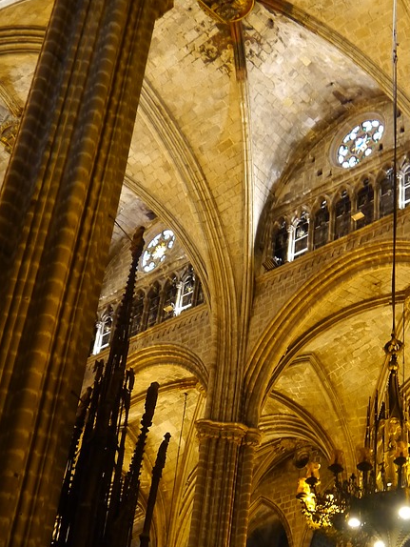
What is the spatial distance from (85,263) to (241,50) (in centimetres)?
1044

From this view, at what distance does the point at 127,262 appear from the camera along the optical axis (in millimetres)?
21676

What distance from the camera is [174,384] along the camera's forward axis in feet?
67.0

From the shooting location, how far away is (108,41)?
9077 millimetres

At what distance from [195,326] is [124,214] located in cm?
366

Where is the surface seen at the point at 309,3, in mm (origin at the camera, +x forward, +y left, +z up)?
(16415, -1762, 4438)

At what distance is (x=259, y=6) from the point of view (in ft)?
55.5

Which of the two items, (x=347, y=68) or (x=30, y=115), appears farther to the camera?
(x=347, y=68)

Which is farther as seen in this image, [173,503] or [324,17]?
[173,503]

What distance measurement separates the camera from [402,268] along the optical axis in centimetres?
1718

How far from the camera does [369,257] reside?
16.3m

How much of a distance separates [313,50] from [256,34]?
105 centimetres

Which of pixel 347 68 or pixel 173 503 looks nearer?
pixel 347 68

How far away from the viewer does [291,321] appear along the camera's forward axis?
55.3 ft

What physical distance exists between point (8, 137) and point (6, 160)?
1194 millimetres

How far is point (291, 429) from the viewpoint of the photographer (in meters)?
21.3

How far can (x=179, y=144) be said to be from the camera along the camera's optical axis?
18.0 meters

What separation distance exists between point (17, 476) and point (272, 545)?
57.8ft

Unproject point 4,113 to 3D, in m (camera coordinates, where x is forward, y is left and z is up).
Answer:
(18.93, 3.75, 2.95)

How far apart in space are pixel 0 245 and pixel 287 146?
11608 mm

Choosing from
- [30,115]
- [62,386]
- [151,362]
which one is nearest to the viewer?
[62,386]

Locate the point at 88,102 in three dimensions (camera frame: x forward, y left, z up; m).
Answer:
(8.74, 1.00, 1.47)

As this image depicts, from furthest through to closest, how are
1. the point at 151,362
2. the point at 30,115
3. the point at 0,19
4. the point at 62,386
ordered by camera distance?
the point at 151,362 → the point at 0,19 → the point at 30,115 → the point at 62,386
